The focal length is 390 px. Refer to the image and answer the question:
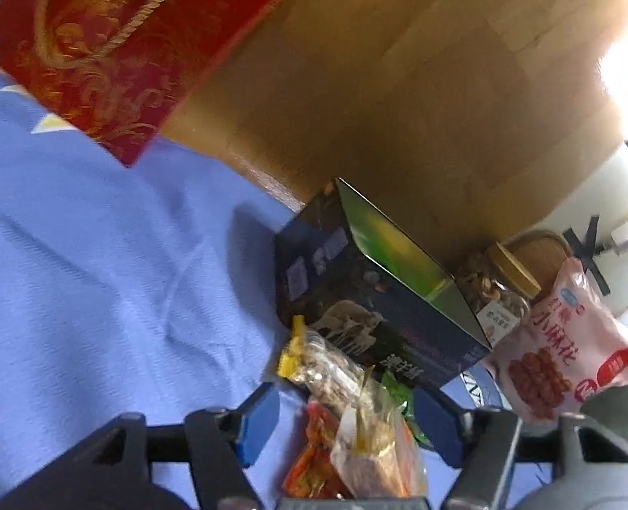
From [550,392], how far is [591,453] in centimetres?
53.4

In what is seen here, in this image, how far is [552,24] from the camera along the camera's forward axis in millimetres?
302

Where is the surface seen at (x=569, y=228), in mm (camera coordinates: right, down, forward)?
(382, -50, 491)

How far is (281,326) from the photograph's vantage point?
28.0cm

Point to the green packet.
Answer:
(403,396)

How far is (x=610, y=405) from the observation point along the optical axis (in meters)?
0.555

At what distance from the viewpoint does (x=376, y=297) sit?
276mm

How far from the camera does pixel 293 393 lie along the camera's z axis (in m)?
0.236

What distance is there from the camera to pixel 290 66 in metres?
0.352

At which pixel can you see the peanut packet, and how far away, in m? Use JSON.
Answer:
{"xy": [327, 370], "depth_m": 0.251}

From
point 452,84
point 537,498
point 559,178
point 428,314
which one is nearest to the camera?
point 537,498

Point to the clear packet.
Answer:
(374, 448)

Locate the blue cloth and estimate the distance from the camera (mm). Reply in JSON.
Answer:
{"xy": [82, 307], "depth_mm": 166}

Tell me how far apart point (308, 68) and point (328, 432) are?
1.063 feet

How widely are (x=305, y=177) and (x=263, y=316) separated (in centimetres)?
20.8

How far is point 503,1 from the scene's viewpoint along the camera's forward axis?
29.7cm

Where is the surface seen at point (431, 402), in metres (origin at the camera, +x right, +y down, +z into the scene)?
(0.037, 0.047, 0.113)

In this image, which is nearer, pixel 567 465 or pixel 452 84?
pixel 567 465

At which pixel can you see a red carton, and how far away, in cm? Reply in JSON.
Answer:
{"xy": [134, 47], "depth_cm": 21.9}

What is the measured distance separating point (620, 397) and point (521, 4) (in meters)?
0.713

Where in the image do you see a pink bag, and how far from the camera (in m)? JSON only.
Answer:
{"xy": [562, 349], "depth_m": 0.477}

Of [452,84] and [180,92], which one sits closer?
[180,92]

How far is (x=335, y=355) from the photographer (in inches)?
10.65
